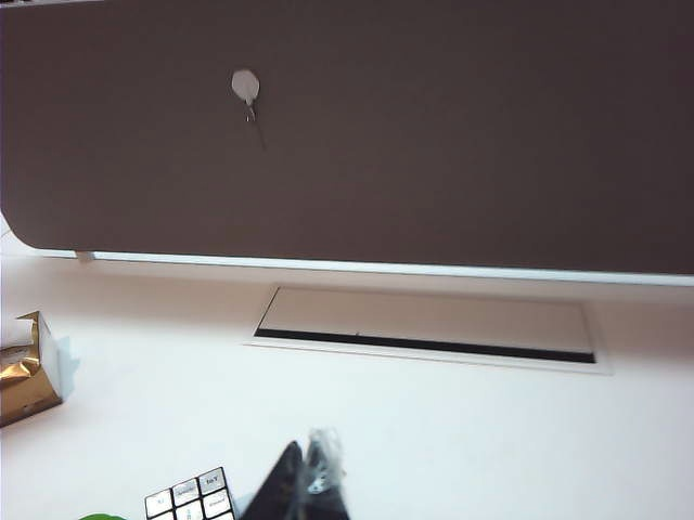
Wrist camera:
Prompt: How far does the spot at column 75, row 360 lie from the point of view of this shot? Report lengths in cm. Round it.
Response: approximately 56 centimeters

Prompt: Quick one: depth of the spot at column 321, row 233? Report lengths in cm. Round it.
Response: approximately 63 centimeters

Prompt: Any idea how far the spot at column 665, row 160 is from the spot at column 62, row 289? Report lengths in cm. Round it.
Response: approximately 75 centimeters

Prompt: The spot at column 665, row 160 and the spot at column 62, row 289: how much farther off is the second one? Report lengths in cm. Round it.
Response: approximately 19 centimeters

Prompt: quick check: the spot at column 249, row 495 or the spot at column 8, row 302 closer to cam?
Response: the spot at column 249, row 495

Prompt: What's the 3D distance the spot at column 93, row 419 to the spot at column 249, row 495? Report lengths in cm. Round it.
Response: approximately 19 centimeters

